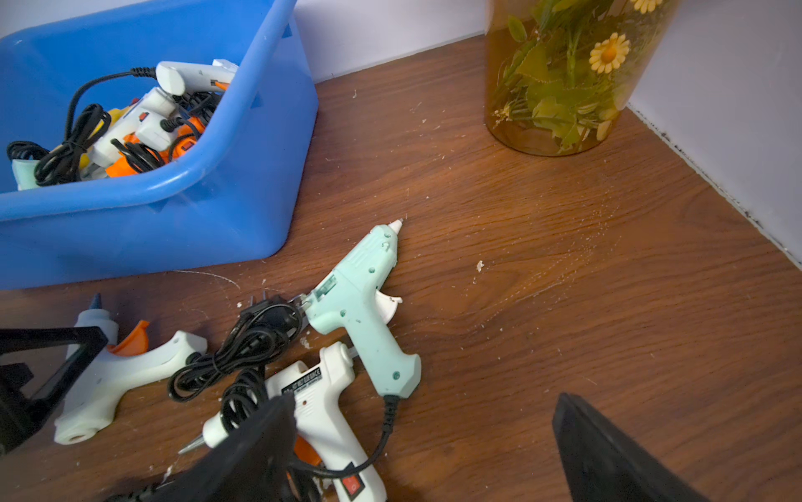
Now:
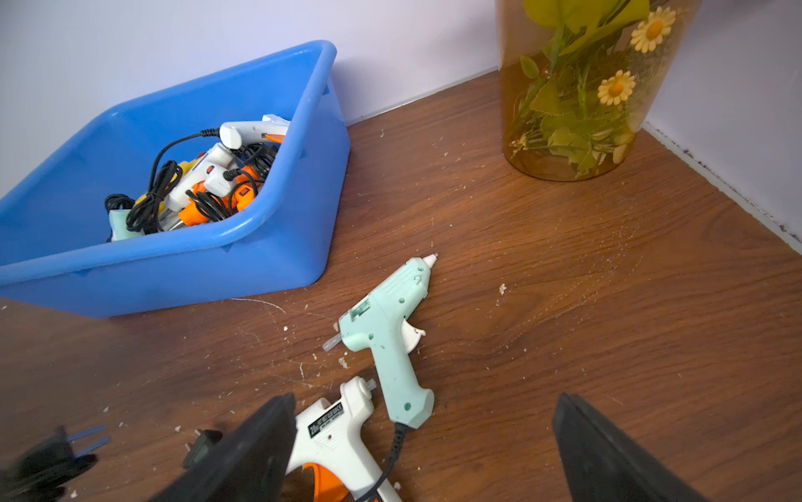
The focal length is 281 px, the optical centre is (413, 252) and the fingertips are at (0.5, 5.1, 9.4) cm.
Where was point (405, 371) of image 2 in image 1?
[387, 341]
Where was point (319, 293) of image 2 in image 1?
[279, 266]
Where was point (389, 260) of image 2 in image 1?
[359, 232]
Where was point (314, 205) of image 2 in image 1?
[272, 165]
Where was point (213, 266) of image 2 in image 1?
[143, 228]
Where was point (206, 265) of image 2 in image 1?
[134, 226]
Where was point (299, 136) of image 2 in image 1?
[252, 79]
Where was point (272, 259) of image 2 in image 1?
[220, 225]
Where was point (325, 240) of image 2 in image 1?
[287, 207]
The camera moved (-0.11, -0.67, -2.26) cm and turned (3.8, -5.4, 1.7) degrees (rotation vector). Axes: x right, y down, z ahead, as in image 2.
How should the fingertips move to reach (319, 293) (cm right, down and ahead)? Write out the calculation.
In image 1: (279, 266)
Lens distortion: small
Corrected for the turn = (279, 266) rotated by (-3.8, 5.4, -1.7) degrees = (310, 287)
Parallax in x = 310 - 319 = -9 px, too small to triangulate
Estimated depth ≈ 31.4 cm
Right of the camera ≈ -10.5 cm
Down from the camera ≈ 4.2 cm
Offset = (right, down, depth) - fingertips = (-10.5, 4.2, 31.4) - (0.5, 5.1, 9.4) = (-11.0, -0.9, 22.0) cm
Would the fingertips close on that exact spot? no
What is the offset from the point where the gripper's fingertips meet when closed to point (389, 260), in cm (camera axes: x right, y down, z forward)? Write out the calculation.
In image 1: (359, 232)
Lens distortion: small
Corrected for the turn = (359, 232) rotated by (-3.8, 5.4, -1.7) degrees = (386, 252)
Parallax in y = 252 - 260 = -8 px, too small to triangulate
Estimated depth ≈ 31.5 cm
Right of the camera = (x - centre x) · depth / focal length = (389 - 413) · 31.5 / 281 = -2.7 cm
Down from the camera = (y - centre y) · depth / focal length = (260 - 252) · 31.5 / 281 = 0.9 cm
Offset = (right, down, depth) - fingertips = (-2.7, 0.9, 31.5) - (0.5, 5.1, 9.4) = (-3.2, -4.2, 22.1) cm
Would the fingertips close on that exact spot? no
